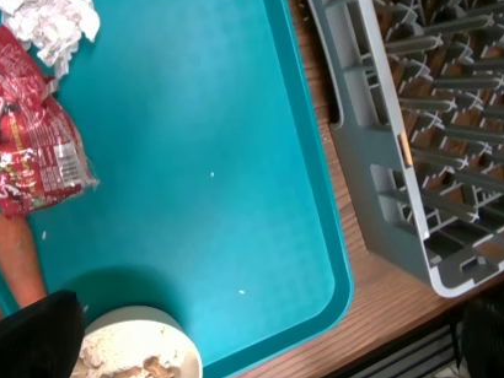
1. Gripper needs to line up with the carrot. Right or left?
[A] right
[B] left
B
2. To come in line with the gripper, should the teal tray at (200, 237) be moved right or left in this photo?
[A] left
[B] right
B
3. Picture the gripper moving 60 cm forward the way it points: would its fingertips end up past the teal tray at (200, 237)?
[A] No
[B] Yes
B
